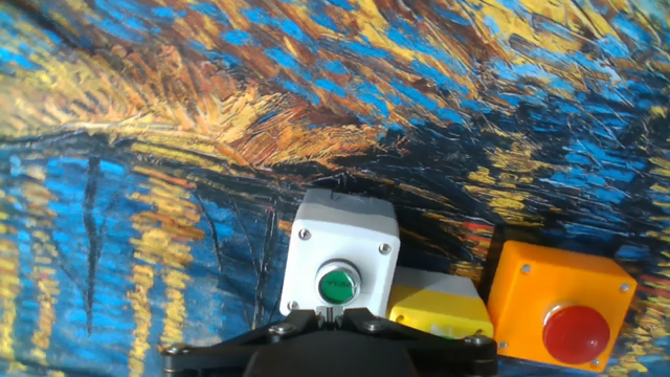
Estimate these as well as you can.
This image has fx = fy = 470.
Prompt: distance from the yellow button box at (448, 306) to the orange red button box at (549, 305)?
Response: 64 mm.

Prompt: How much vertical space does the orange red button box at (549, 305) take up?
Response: 87 mm.

